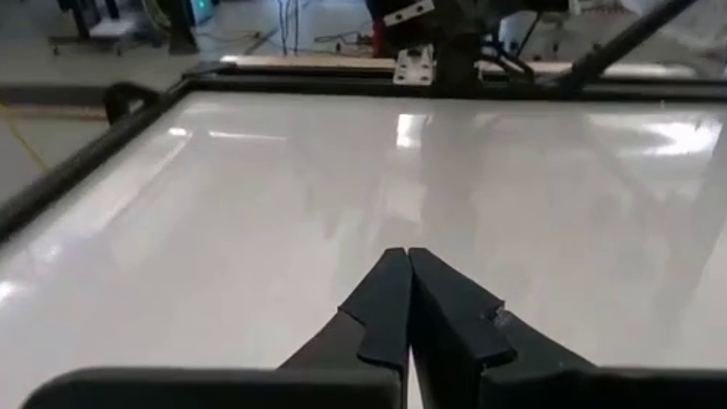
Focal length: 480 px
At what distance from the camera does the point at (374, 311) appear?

7.4 cm

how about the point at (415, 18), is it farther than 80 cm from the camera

no

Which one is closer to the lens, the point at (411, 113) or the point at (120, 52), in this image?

the point at (411, 113)

